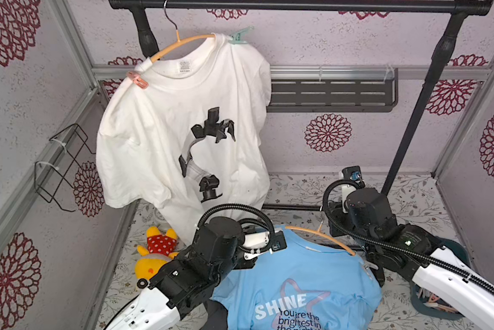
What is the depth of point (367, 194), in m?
0.553
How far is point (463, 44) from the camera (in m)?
0.905
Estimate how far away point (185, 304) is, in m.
0.502
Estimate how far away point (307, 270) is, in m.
0.783
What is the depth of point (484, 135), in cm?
102.2
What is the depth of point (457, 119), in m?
1.095
